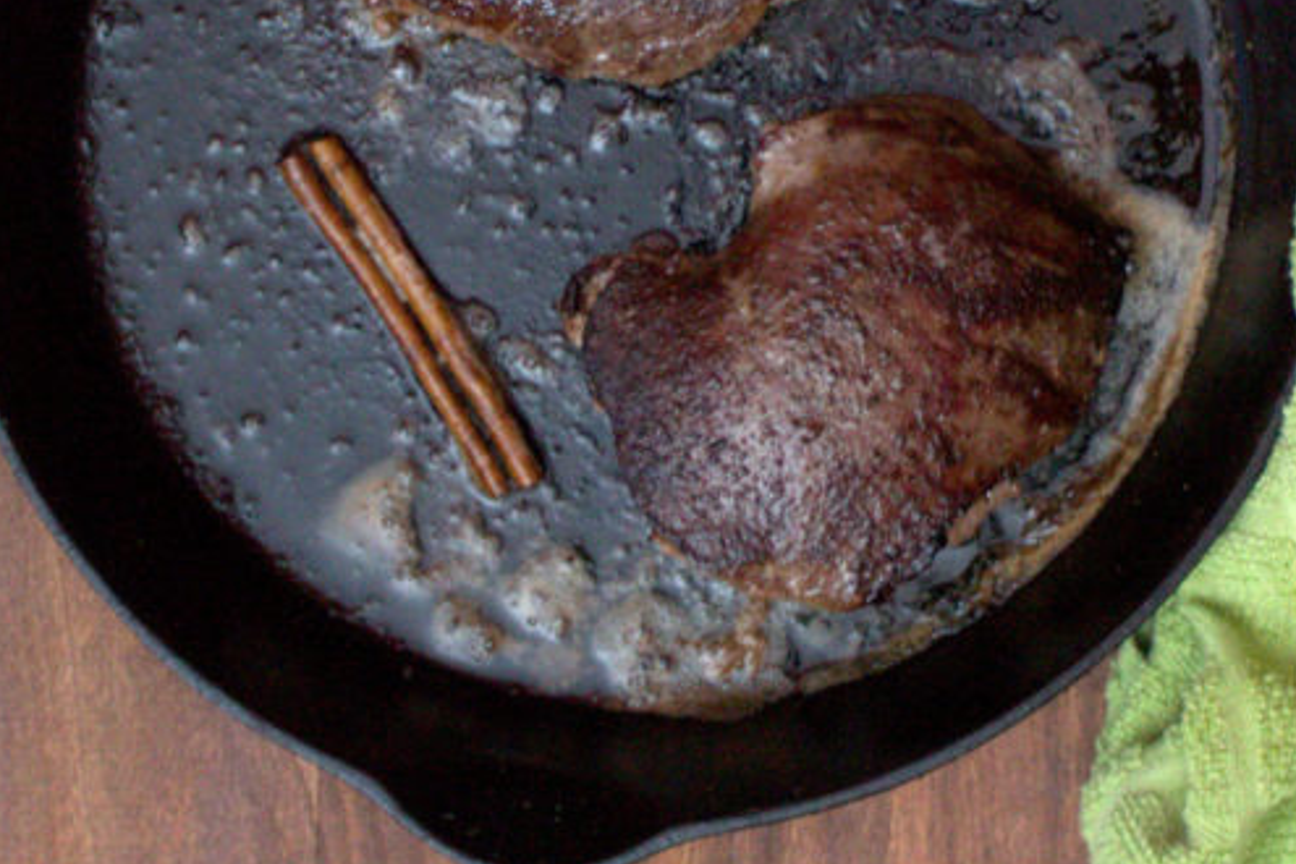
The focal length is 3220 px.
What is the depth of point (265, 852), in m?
0.630
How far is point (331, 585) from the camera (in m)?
0.614
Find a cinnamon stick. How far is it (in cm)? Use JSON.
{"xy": [412, 312], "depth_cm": 60.8}
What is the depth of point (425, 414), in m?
0.611
